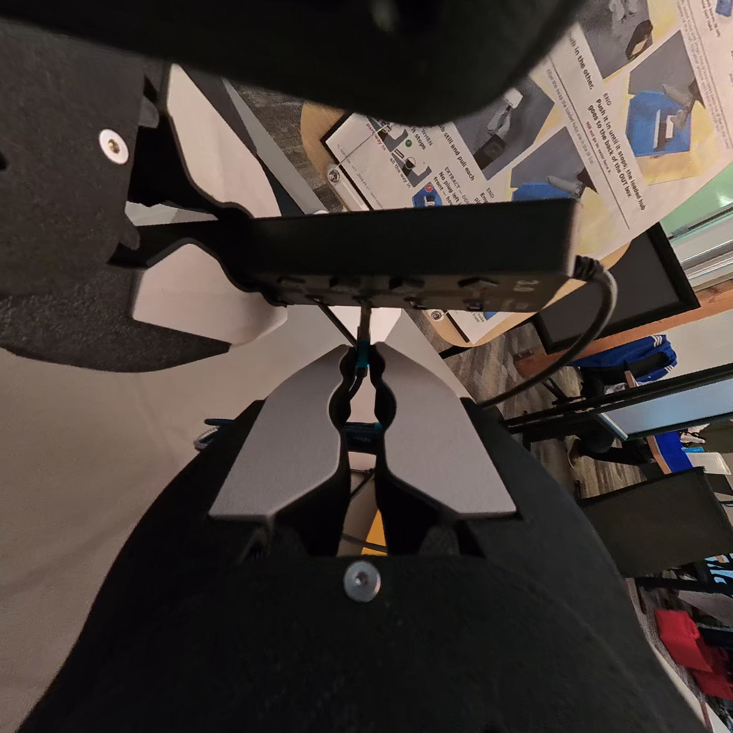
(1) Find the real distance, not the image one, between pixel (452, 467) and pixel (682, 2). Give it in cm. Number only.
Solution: 47.9
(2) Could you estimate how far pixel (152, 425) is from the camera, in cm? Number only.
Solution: 25.9
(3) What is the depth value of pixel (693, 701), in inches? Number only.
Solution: 41.2
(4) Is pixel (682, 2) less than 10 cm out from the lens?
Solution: no
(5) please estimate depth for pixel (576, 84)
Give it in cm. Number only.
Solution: 28.5
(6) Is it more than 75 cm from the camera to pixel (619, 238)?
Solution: no
